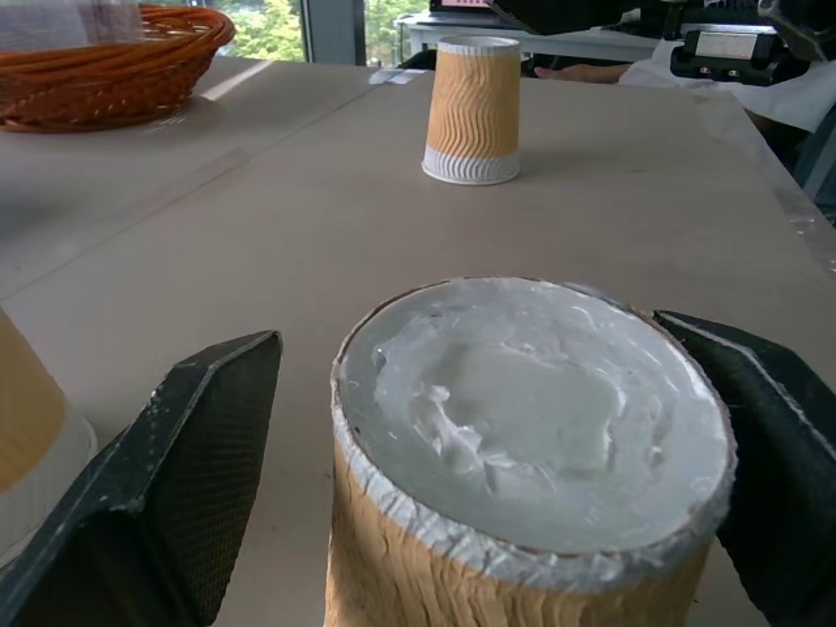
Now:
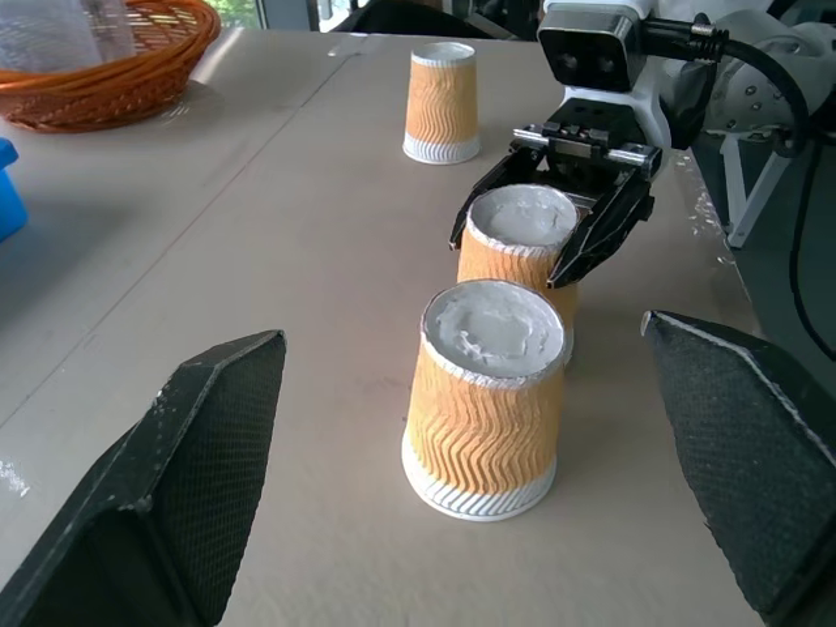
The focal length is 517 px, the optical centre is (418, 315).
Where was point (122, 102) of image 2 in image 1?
[101, 100]
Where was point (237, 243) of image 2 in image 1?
[177, 255]
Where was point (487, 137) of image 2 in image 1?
[529, 159]
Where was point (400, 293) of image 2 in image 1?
hidden
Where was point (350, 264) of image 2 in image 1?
[321, 291]
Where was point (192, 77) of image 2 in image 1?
[201, 93]
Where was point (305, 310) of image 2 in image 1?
hidden
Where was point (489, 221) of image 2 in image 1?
moved
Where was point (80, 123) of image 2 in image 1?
[52, 121]
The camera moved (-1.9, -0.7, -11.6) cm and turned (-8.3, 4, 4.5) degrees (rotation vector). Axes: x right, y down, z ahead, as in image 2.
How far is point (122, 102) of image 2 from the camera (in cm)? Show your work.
Match in image 1: (101, 100)
Lens distortion: small
With the camera's turn undone = (101, 100) rotated by (8.3, -4, -4.5) degrees = (1, 23)
Shift in x = 1 - 122 = -121 px
Pixels from centre = 1 - 418 = -417 px
Depth = (focal length · move right - pixels from centre · move ahead) / shift = (517 · (-1.9) - (-417) · (-11.6)) / (-121) = (-982.3 - 4837.2) / (-121) = -5819.5 / (-121) = 48.1 cm
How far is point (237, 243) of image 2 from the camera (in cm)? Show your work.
Match in image 1: (177, 255)
Lens distortion: small
With the camera's turn undone = (177, 255) rotated by (8.3, -4, -4.5) degrees = (117, 196)
Shift in x = 117 - 237 = -120 px
Pixels from centre = 117 - 418 = -301 px
Depth = (focal length · move right - pixels from centre · move ahead) / shift = (517 · (-1.9) - (-301) · (-11.6)) / (-120) = (-982.3 - 3491.6) / (-120) = -4473.9 / (-120) = 37.3 cm
